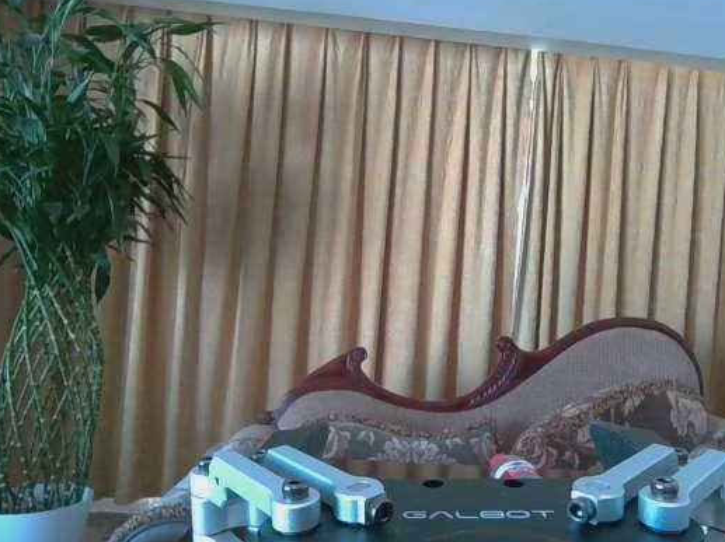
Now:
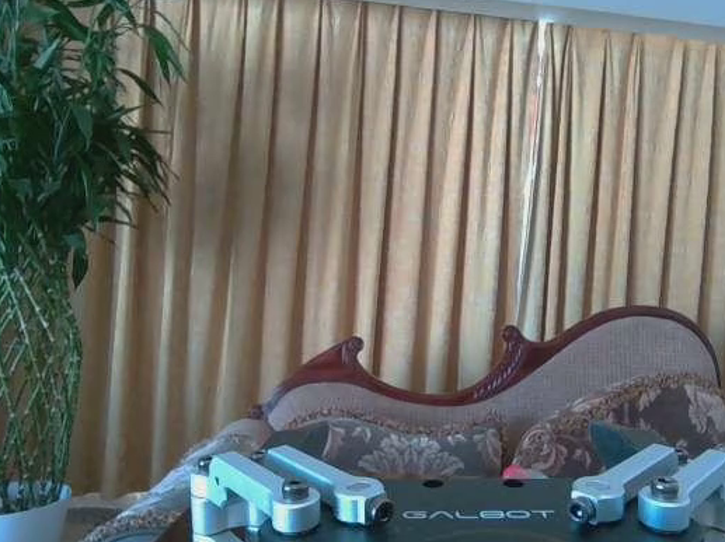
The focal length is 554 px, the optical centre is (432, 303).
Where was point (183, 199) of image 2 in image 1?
[195, 218]
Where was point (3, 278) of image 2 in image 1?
[34, 293]
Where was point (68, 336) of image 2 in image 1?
[91, 347]
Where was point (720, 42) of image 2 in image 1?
[701, 69]
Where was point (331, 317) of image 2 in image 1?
[336, 329]
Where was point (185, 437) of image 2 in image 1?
[196, 444]
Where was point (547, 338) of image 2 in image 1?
[540, 347]
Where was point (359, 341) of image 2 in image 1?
[363, 351]
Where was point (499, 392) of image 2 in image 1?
[495, 399]
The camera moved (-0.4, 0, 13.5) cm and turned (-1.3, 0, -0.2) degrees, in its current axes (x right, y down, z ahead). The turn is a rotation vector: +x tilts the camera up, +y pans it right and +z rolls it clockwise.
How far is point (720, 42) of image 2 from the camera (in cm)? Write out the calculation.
Match in image 1: (701, 69)
Lens distortion: small
Without the rotation = (701, 69) rotated by (1.3, 0, 0.2) degrees = (705, 55)
Parallax in x = 705 - 720 = -15 px
Pixels from centre = 705 - 432 = 273 px
Depth = (focal length * move right - pixels from centre * move ahead) / parallax = (554 * (-0.4) - 273 * 13.5) / (-15) = (-221.6 - 3685.5) / (-15) = -3907.1 / (-15) = 260.5 cm
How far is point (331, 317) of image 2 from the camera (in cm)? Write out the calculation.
Match in image 1: (336, 329)
Lens distortion: small
Without the rotation = (336, 329) rotated by (1.3, 0, 0.2) degrees = (336, 316)
Parallax in x = 336 - 331 = 5 px, too small to triangulate
Estimated depth: about 247.4 cm
